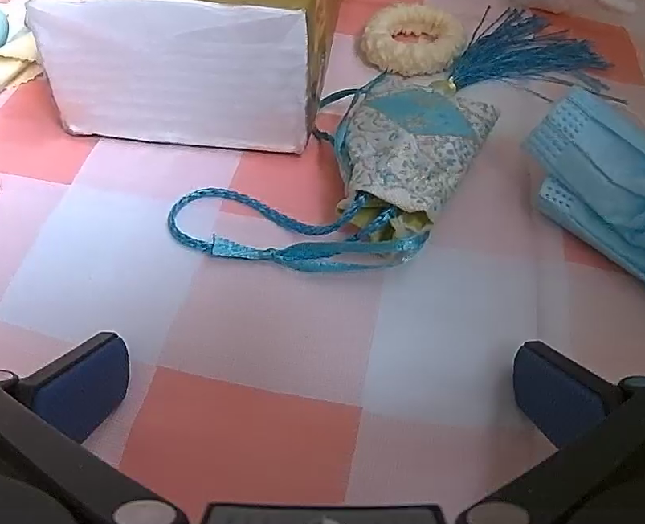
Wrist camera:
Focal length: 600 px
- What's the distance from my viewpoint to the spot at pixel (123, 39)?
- 171 mm
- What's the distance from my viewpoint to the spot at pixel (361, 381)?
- 154 mm
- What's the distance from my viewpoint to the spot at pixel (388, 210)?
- 161 mm
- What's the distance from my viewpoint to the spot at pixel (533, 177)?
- 200 mm
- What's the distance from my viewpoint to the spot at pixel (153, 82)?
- 183 mm
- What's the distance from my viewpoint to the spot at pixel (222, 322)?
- 163 mm
